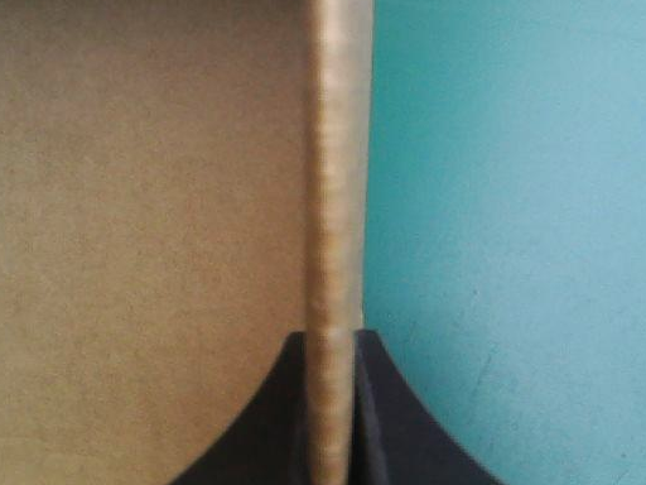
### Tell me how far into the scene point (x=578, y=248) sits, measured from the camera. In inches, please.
14.4 inches.

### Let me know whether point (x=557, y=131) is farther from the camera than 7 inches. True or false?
True.

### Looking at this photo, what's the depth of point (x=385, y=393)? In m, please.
0.096 meters.

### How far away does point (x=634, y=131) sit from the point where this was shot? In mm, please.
376 millimeters.

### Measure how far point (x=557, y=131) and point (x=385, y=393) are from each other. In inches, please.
13.2 inches.

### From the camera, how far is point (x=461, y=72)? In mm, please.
416 millimeters.

